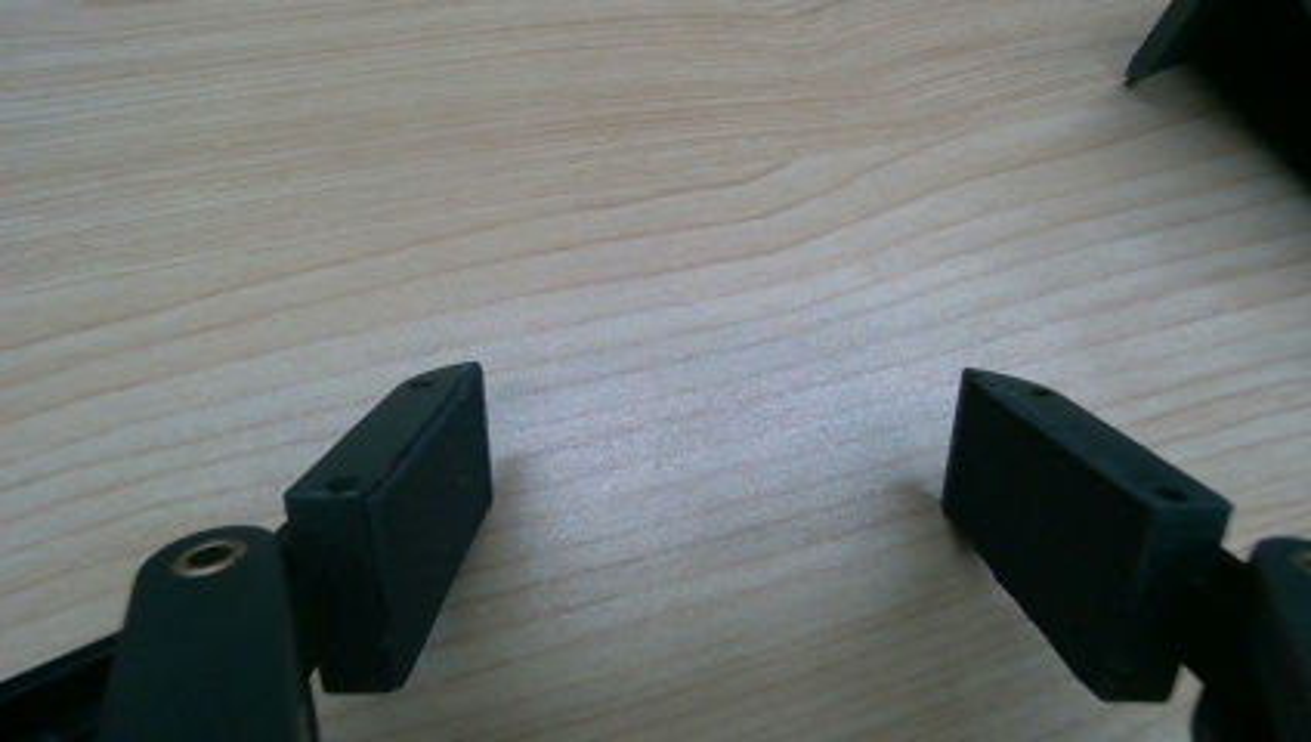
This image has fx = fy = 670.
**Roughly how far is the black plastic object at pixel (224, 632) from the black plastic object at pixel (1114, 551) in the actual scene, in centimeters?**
around 9.1 cm

